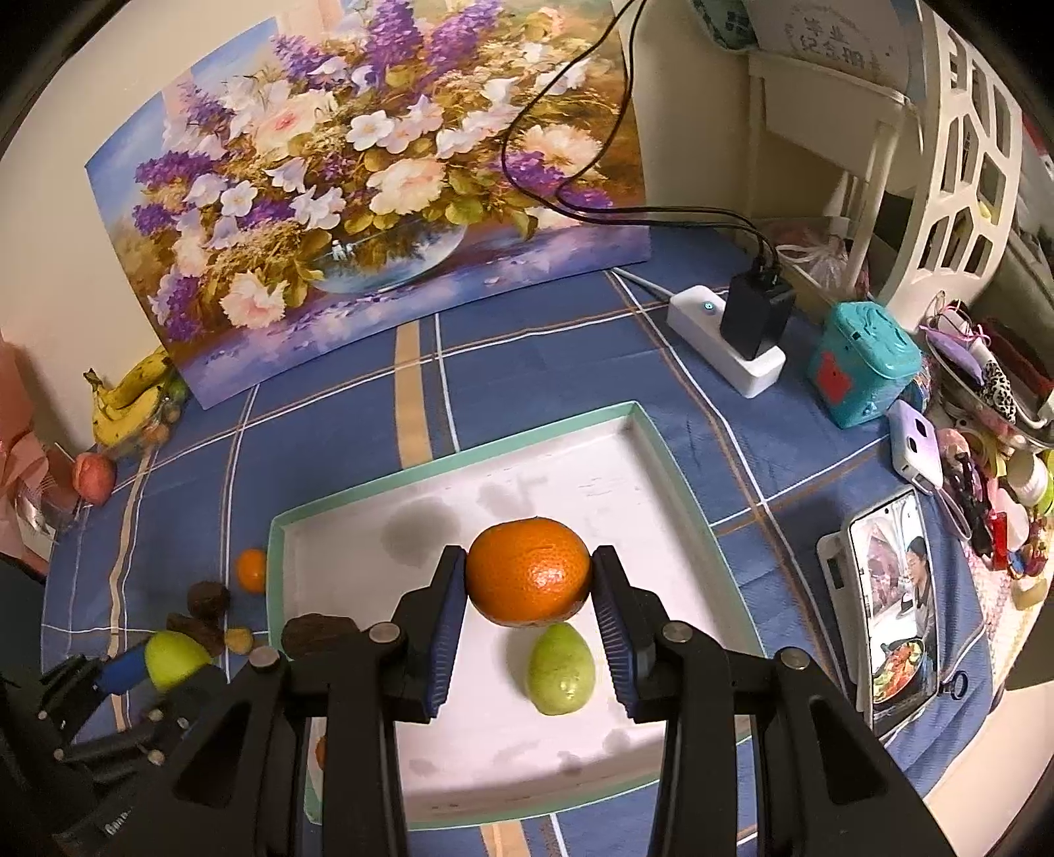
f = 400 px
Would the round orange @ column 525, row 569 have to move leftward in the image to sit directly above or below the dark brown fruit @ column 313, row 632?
yes
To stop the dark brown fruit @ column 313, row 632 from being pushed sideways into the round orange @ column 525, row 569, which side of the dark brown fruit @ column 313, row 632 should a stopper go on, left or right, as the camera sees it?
right
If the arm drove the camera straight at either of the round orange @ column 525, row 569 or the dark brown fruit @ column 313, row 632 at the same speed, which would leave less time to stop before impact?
the round orange
